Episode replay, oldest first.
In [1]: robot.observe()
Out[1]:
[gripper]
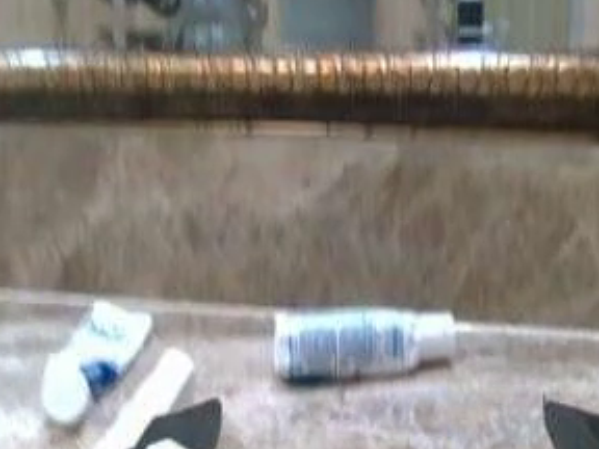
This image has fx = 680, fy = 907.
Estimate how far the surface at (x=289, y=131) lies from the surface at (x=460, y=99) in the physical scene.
14.8 centimetres

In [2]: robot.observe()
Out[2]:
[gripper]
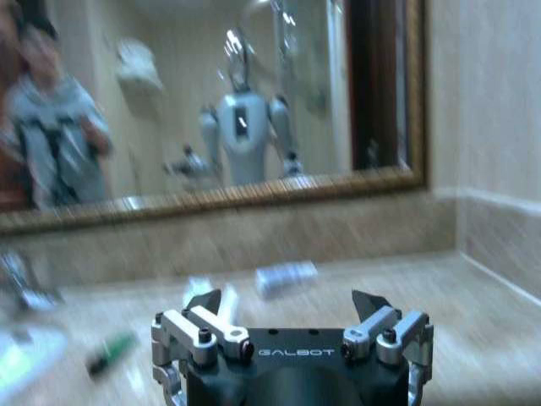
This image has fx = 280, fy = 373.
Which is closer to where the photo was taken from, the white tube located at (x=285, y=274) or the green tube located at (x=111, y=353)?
the green tube

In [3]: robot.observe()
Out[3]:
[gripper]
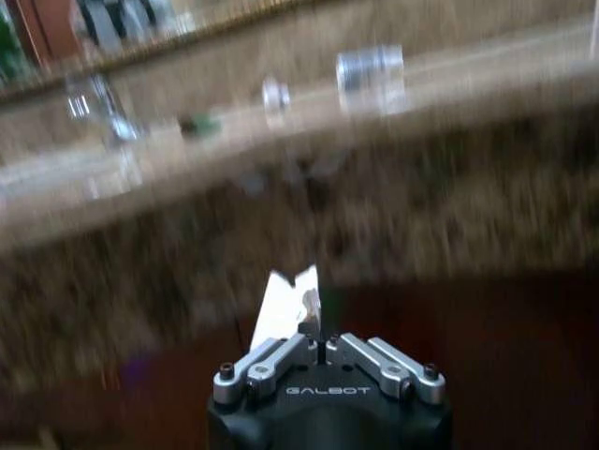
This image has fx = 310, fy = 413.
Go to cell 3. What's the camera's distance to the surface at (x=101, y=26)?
135.9 centimetres

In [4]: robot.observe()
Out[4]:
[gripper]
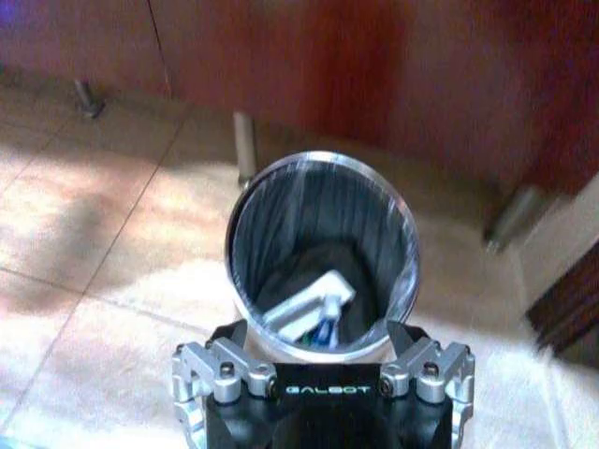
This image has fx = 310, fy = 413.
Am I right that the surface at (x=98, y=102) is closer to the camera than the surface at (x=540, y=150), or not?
no

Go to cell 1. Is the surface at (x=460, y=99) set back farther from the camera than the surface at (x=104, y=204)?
no

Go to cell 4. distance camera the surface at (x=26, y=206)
66.8 centimetres

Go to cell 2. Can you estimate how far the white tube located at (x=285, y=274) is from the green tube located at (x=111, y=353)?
35.7 centimetres

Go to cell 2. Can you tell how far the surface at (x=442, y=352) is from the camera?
40.1 centimetres

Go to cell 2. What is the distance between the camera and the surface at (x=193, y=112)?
235.3 centimetres

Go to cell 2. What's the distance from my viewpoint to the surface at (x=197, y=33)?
233.0 centimetres

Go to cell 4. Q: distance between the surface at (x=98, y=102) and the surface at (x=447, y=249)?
94.7 centimetres

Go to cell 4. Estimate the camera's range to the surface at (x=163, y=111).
84.9 centimetres

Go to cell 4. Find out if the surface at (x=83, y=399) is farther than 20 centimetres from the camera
yes

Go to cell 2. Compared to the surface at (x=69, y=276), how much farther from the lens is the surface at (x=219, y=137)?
61.1 centimetres

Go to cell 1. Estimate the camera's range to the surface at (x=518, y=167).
55.2 centimetres

